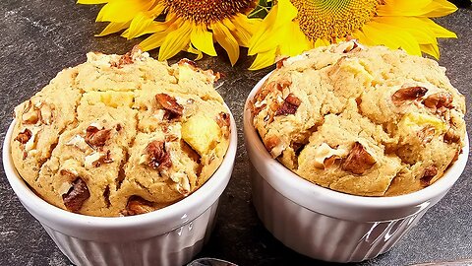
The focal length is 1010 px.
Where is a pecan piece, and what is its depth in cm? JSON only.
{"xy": [408, 94], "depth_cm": 39.0}
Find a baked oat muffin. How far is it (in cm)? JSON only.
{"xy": [121, 135], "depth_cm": 38.5}
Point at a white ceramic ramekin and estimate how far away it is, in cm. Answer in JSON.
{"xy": [333, 209], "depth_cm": 38.8}
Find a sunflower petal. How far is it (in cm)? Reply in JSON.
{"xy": [226, 41], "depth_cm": 52.4}
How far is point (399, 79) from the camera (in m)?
0.401
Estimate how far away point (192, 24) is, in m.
0.521
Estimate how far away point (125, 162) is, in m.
0.382
